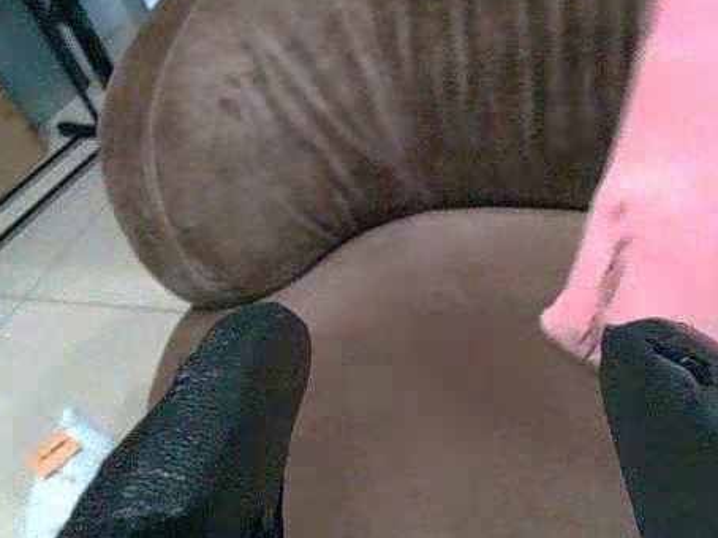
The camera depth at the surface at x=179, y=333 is 73.8 cm.
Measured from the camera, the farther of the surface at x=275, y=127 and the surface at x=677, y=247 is the surface at x=275, y=127.
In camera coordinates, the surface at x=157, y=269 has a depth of 68.9 cm.
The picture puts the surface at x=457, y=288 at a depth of 64.4 cm.
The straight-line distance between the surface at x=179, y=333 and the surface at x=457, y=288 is 31.9 cm.
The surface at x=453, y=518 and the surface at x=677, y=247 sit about 24.9 cm from each other.
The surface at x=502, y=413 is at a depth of 51.8 cm.
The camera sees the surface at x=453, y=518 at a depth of 47.0 cm.
